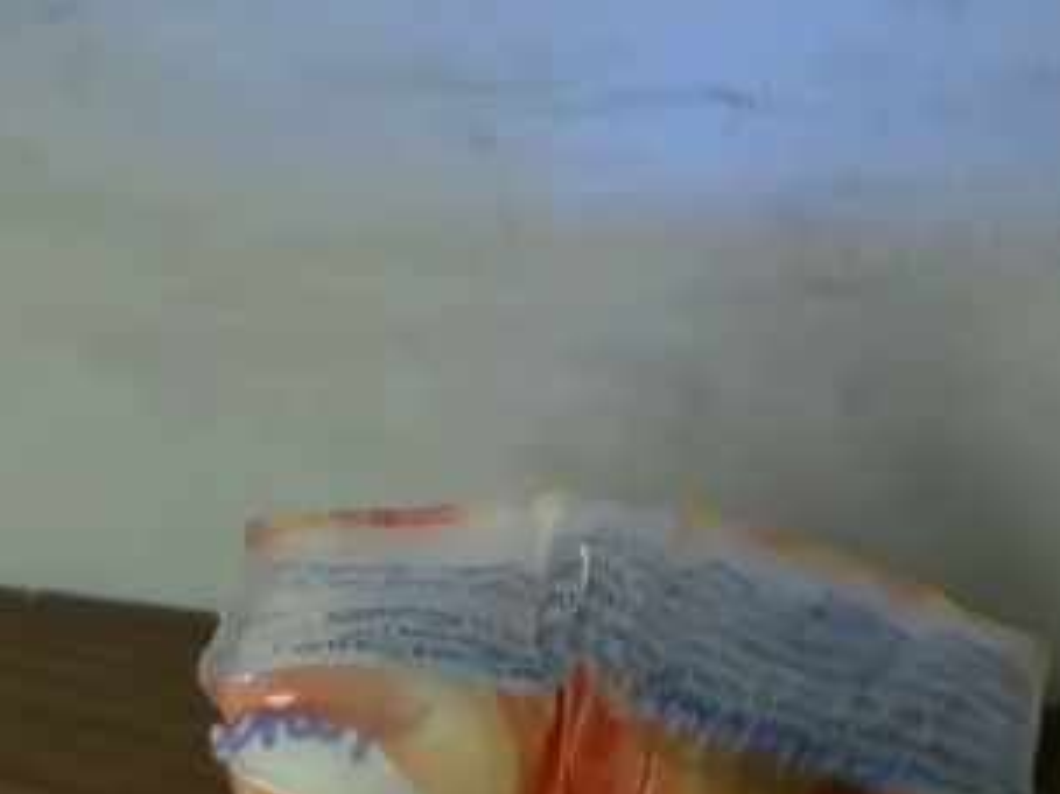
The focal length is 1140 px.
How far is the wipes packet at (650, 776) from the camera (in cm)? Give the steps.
Physical size ≈ 5.2 cm
Edges: (232, 776), (1026, 776)
Size in pixels = 1026 - 232 = 794 px
Distance = focal length · physical size / size in pixels = 1140 · 5.2 / 794 = 7.5 cm
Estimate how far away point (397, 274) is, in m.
0.20
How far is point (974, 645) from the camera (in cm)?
7.9
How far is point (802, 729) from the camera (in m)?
0.07
